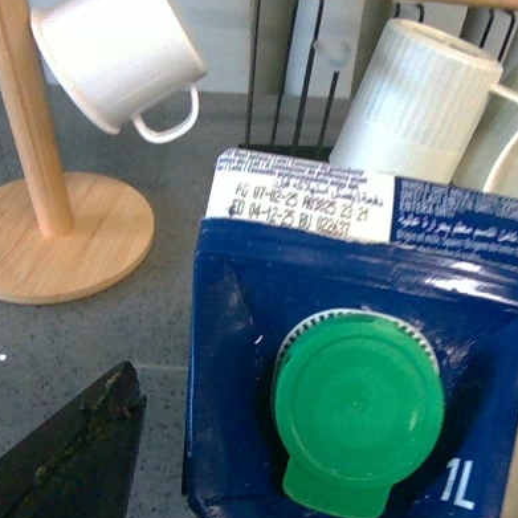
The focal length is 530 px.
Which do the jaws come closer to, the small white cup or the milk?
The milk.
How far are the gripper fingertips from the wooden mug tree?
27.0 cm.
